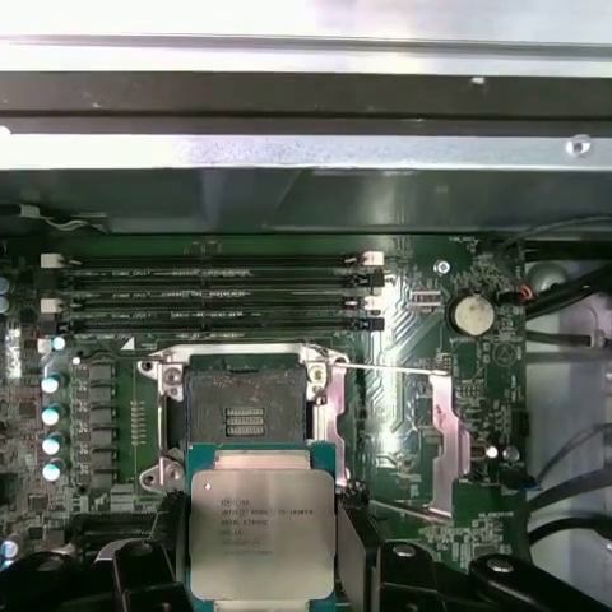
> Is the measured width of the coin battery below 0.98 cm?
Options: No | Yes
No
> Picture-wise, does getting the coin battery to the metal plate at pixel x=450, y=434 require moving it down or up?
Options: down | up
down
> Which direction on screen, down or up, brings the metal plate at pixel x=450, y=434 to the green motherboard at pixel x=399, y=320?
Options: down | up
up
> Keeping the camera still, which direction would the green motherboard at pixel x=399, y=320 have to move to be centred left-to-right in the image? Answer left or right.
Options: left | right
left
